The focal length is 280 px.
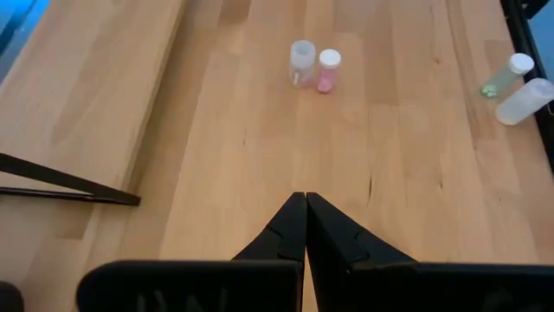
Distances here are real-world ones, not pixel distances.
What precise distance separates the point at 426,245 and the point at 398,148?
0.123 m

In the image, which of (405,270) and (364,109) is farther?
(364,109)

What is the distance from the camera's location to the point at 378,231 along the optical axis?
326mm

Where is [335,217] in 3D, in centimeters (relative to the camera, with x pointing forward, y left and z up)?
(8.1, -1.6, -1.7)

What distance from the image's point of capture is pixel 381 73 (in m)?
0.417

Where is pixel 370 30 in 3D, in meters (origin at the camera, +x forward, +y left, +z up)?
(0.451, -0.146, 0.207)

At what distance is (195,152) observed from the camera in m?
0.367

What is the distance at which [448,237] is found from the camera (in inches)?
12.71

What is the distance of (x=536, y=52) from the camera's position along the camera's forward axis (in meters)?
0.417

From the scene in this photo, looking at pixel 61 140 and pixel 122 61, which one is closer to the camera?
pixel 61 140

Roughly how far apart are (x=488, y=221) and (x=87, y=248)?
471mm

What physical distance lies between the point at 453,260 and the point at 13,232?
1.669 feet

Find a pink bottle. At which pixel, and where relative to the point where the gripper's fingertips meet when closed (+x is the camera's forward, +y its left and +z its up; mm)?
[328,71], offset (244, -52, 129)

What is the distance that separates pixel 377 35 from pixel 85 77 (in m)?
0.428

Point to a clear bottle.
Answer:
(302, 62)

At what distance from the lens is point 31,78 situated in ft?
1.164

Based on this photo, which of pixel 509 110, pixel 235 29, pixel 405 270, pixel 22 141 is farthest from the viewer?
pixel 235 29

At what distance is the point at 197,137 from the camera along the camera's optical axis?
1.232 feet

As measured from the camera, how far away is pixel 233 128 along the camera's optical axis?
0.380m
